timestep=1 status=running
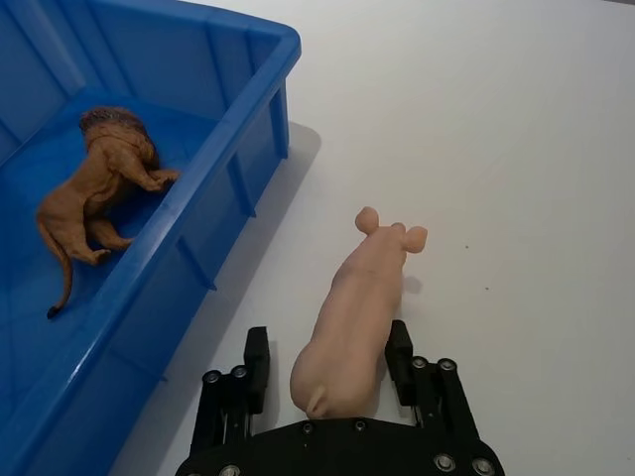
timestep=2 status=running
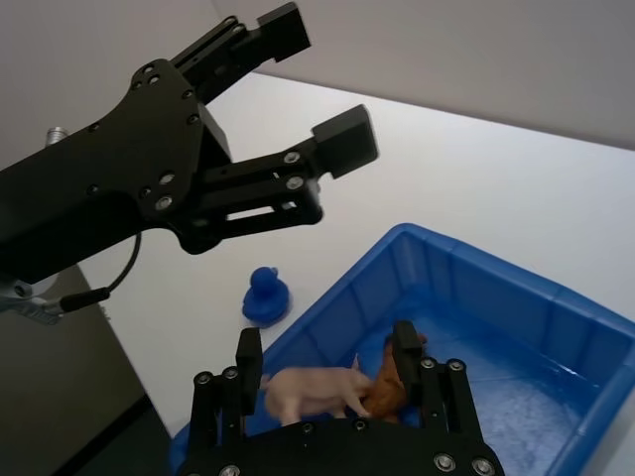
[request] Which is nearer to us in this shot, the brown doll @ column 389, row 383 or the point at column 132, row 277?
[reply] The brown doll @ column 389, row 383 is the nearer one.
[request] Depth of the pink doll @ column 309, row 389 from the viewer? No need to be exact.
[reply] About 10 in.
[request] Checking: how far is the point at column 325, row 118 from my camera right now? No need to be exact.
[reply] Around 25 in.
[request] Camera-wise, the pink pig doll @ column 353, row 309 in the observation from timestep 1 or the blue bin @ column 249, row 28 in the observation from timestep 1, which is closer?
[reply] The pink pig doll, I think.
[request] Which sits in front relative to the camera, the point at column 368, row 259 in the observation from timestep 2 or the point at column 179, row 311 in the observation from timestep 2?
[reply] The closer one is the point at column 368, row 259 in the observation from timestep 2.
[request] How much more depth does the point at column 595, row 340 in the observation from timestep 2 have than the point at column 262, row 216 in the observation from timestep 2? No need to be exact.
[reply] Estimated 4 in.
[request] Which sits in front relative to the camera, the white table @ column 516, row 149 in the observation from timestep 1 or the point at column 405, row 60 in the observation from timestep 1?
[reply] Pretty sure it's the white table @ column 516, row 149 in the observation from timestep 1.
